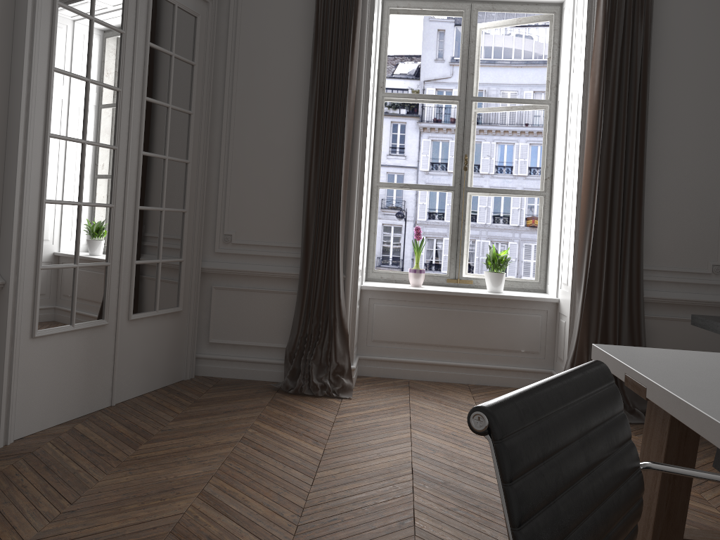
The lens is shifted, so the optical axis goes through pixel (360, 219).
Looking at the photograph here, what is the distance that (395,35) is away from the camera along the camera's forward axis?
7928 mm

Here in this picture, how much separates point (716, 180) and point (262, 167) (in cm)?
315

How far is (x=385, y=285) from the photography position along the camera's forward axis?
188 inches

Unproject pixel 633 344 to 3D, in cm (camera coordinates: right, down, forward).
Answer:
(183, 84, 415)

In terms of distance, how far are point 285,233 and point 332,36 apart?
1433 mm

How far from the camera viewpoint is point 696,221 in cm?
425

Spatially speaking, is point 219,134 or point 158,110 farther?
point 219,134

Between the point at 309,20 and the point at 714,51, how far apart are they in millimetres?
2807

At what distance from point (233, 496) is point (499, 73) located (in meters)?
6.49

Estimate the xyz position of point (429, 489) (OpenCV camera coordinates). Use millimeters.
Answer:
(306, 1192, 2749)

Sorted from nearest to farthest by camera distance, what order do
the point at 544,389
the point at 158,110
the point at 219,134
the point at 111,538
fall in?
the point at 544,389
the point at 111,538
the point at 158,110
the point at 219,134

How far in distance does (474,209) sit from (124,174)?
5.09 metres

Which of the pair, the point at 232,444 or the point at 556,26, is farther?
the point at 556,26

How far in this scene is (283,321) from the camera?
4434 mm

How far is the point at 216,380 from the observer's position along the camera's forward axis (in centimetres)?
436

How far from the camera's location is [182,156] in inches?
164

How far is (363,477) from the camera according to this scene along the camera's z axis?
2.84 meters

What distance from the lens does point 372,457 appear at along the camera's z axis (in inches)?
121

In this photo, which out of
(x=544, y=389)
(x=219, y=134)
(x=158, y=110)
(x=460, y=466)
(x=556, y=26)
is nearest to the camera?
(x=544, y=389)

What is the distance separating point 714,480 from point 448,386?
11.8 feet

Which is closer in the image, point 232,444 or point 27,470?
point 27,470

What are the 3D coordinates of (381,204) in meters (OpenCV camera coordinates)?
(0.27, -0.19, 7.91)

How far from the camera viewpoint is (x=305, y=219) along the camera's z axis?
4311 mm
